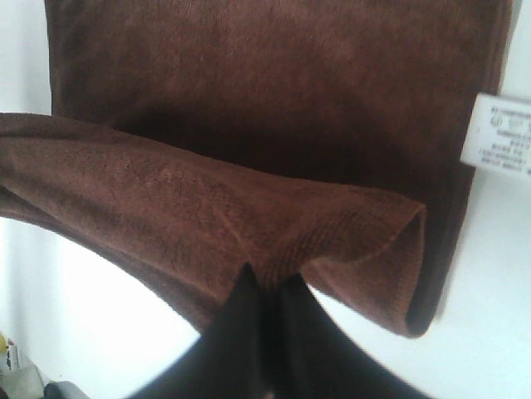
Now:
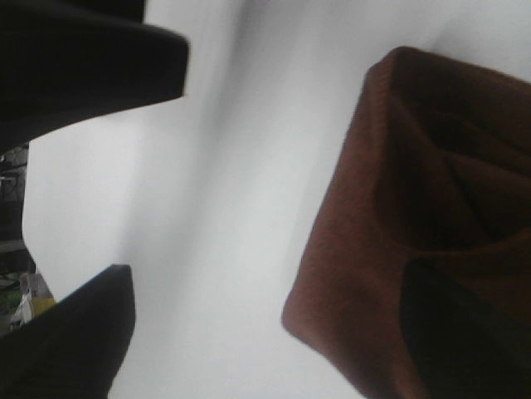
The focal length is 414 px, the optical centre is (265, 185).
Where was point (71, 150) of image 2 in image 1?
out of view
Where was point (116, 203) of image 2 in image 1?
out of view
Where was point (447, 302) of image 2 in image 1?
on the gripper
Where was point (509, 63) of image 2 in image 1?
out of view
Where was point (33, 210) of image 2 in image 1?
out of view
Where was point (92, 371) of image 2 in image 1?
on the gripper
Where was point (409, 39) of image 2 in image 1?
out of view
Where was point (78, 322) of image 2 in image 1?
on the gripper
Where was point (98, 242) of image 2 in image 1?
out of view
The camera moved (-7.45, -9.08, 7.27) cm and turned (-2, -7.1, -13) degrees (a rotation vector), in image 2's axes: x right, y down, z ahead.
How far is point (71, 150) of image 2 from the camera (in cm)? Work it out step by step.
In image 1: out of view, so can't triangulate
Estimated depth ≈ 44.4 cm
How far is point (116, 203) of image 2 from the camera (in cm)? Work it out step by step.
In image 1: out of view, so can't triangulate
Estimated depth ≈ 37.9 cm
